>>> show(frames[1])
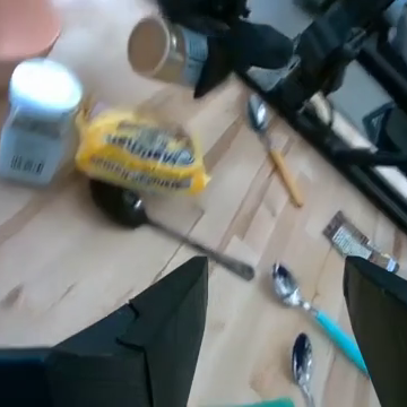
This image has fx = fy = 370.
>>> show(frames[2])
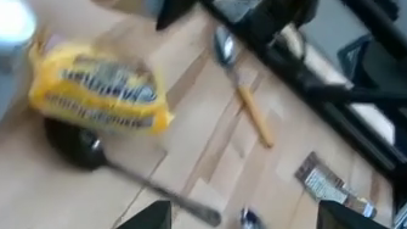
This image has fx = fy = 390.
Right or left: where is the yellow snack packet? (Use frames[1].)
left
